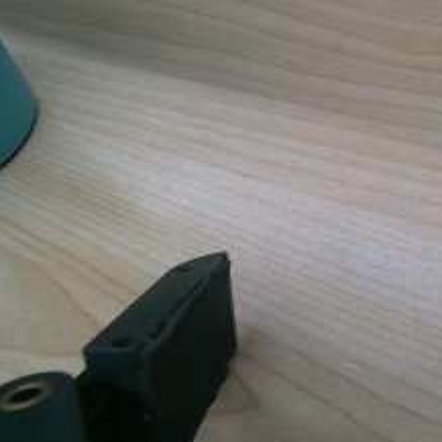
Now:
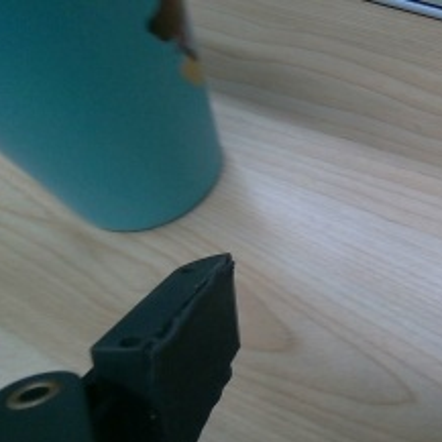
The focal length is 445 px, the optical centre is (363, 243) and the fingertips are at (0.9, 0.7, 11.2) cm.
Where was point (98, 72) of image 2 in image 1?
out of view
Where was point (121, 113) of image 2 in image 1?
out of view
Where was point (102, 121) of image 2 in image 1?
out of view
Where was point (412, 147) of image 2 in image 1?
[281, 87]
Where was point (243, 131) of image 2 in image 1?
[70, 79]
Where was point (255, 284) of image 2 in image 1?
[65, 266]
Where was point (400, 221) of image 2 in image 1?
[258, 175]
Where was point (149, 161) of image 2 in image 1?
out of view
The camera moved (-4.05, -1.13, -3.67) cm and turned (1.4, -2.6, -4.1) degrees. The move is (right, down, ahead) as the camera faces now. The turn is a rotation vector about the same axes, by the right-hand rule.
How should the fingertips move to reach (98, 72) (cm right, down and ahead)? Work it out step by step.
Same point in image 1: out of view, so can't triangulate
Depth ≈ 12.0 cm
Right of the camera = (x − centre x) × depth / focal length = (98 − 363) × 12.0 / 445 = -7.1 cm
Down from the camera = (y − centre y) × depth / focal length = (72 − 243) × 12.0 / 445 = -4.6 cm
From the fingertips = (right, down, depth) − fingertips = (-7.1, -4.6, 12.0) − (0.9, 0.7, 11.2) = (-8.0, -5.3, 0.8) cm
Would closing now pinch that exact spot? no
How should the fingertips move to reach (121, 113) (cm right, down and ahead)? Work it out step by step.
Same point in image 1: out of view, so can't triangulate
Depth ≈ 13.3 cm
Right of the camera = (x − centre x) × depth / focal length = (121 − 363) × 13.3 / 445 = -7.2 cm
Down from the camera = (y − centre y) × depth / focal length = (113 − 243) × 13.3 / 445 = -3.9 cm
From the fingertips = (right, down, depth) − fingertips = (-7.2, -3.9, 13.3) − (0.9, 0.7, 11.2) = (-8.1, -4.6, 2.1) cm
Would closing now pinch that exact spot? no
